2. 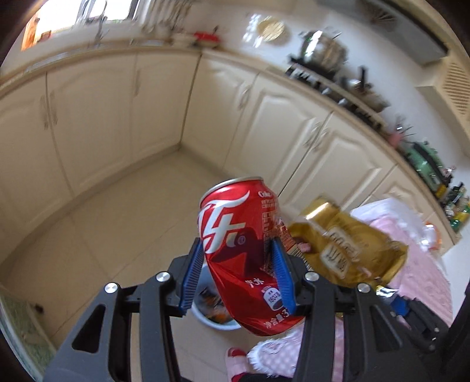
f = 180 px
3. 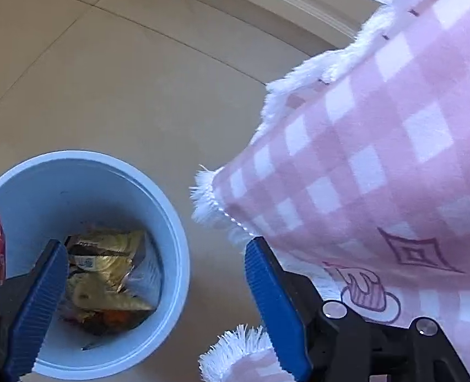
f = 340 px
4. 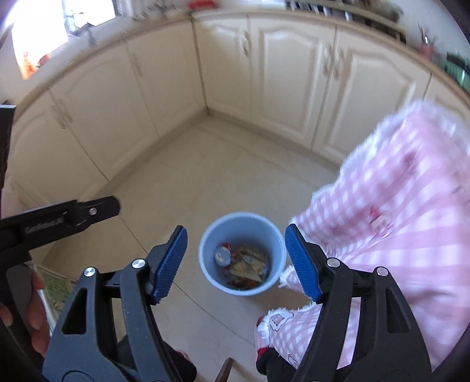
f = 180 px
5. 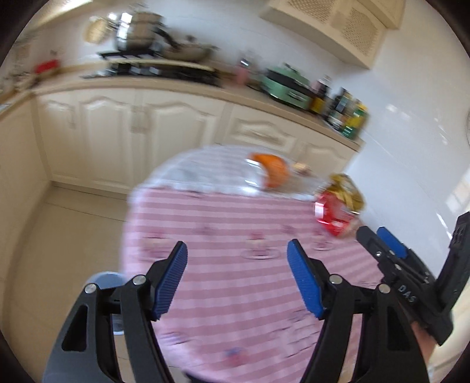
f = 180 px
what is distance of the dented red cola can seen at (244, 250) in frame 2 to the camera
Approx. 10.0 cm

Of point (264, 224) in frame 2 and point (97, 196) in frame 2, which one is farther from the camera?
Point (97, 196) in frame 2

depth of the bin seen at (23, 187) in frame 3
Approx. 32.8 cm

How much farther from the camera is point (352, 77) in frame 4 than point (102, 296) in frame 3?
7.0 cm

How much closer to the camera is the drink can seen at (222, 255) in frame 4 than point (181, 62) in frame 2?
18.1 cm

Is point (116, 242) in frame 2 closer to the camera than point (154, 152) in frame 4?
Yes

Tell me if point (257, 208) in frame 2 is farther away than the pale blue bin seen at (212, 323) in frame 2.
No

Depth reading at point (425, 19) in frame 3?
Approx. 7.8 cm

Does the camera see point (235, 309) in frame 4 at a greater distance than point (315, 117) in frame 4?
No

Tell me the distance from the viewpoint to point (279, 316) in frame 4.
Approx. 30.3 cm

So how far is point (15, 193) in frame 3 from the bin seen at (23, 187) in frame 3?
Approx. 1.1 cm

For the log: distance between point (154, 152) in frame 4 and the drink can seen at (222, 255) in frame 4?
Approx. 83.4 cm

